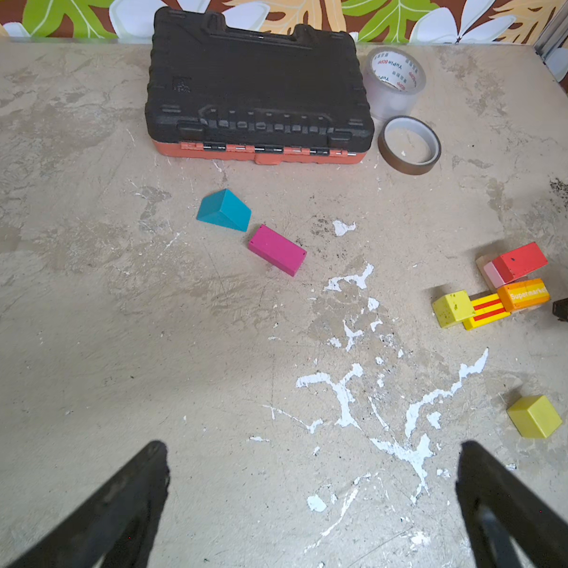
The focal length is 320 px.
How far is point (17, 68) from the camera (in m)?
0.396
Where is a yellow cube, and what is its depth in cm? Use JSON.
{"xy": [534, 417], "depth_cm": 32.7}
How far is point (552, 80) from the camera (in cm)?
62.9
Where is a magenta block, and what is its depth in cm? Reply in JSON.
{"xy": [269, 245], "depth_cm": 35.4}
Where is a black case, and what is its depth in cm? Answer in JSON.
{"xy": [237, 85], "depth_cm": 37.5}
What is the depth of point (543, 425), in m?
0.325
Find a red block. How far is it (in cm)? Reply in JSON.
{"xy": [525, 259], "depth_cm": 37.8}
